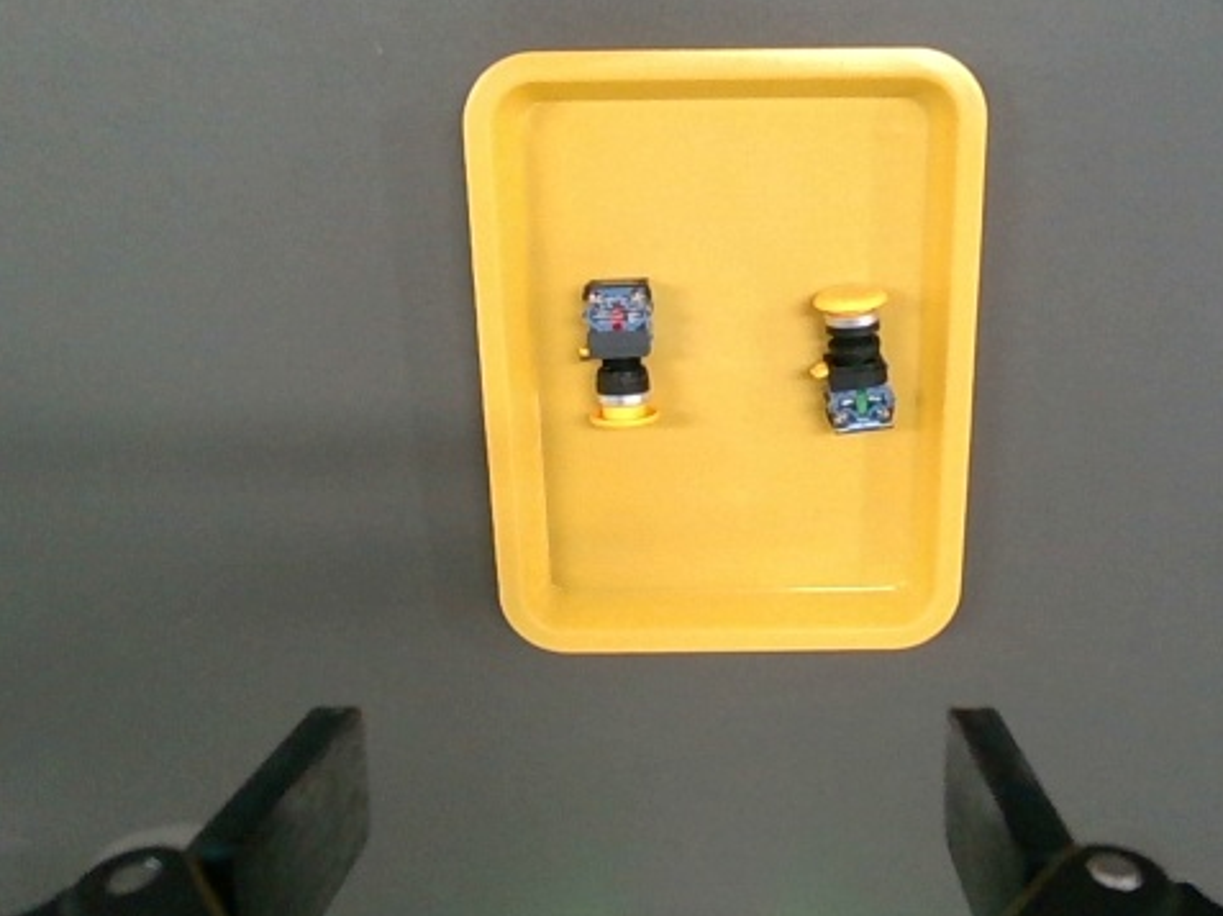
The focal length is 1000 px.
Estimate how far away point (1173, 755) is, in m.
0.621
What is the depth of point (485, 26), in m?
0.514
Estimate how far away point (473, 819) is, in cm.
64.1
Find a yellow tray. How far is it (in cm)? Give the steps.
Location: (760, 178)
Endpoints: (725, 52), (725, 650)
Span in pixels = 650 - 52 = 598 px
True span: about 33.0 cm
Distance from the camera = focal length * true span / span in pixels = 1000 * 33.0 / 598 = 55.2 cm
